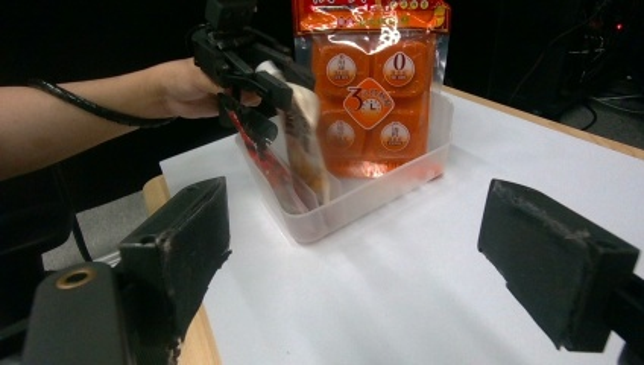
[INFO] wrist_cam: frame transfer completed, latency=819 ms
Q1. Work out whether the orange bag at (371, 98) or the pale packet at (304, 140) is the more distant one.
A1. the orange bag

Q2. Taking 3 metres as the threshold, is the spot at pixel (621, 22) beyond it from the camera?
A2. no

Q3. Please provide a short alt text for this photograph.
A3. A person uses a black hand-held device to hold a packet in a translucent container on a white surface, beside an orange package.

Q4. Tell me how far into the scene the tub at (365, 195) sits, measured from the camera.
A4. 0.355 metres

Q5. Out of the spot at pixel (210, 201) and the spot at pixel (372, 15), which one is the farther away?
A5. the spot at pixel (372, 15)

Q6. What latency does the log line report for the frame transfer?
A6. The log line reports a latency of 819 ms.

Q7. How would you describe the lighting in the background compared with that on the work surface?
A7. Dark background, brighter work surface

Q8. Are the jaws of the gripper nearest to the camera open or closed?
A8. Open, with the jaws wide apart

